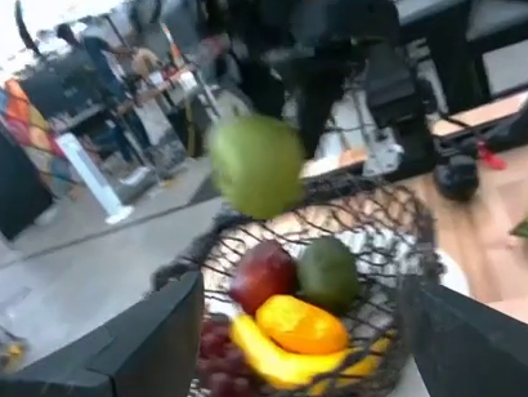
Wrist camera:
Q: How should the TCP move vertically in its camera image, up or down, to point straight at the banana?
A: Move the hand down.
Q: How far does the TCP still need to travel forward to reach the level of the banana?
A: Around 20.0 centimetres forward.
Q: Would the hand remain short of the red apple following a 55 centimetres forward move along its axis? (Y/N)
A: N
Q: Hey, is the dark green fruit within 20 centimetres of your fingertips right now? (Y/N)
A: N
